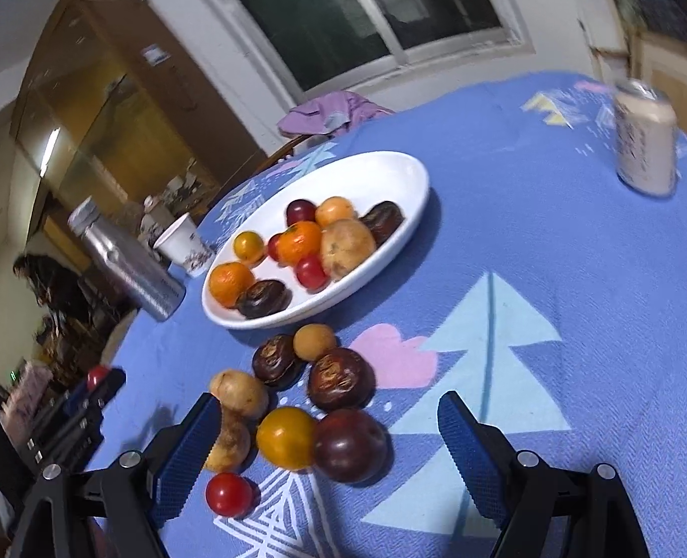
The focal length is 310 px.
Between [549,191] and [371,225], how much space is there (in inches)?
6.45

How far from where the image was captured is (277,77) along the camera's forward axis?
4.167ft

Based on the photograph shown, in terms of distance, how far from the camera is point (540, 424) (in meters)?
0.115

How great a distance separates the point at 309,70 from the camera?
127.8cm

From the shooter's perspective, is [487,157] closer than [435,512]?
No

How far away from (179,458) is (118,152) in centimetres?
170.4

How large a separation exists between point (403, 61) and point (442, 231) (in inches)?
51.49

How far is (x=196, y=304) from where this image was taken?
383 millimetres

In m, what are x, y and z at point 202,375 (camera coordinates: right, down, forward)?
(-0.138, 0.092, 0.268)

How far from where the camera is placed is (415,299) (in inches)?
8.33

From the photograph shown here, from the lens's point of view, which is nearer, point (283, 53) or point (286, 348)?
point (286, 348)

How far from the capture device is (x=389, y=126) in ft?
1.589

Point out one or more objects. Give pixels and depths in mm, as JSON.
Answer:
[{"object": "small red tomato", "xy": [229, 493], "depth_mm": 141}, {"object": "yellow tomato", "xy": [287, 438], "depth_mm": 146}, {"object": "dark plum", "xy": [349, 446], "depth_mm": 127}]

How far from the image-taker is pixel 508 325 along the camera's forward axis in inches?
6.41

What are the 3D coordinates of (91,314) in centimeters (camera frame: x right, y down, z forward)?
(-188.2, 20.5, 174.0)

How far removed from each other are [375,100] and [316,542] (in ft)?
4.764

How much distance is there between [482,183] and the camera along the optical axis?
10.56 inches

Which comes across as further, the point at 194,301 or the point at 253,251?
the point at 194,301
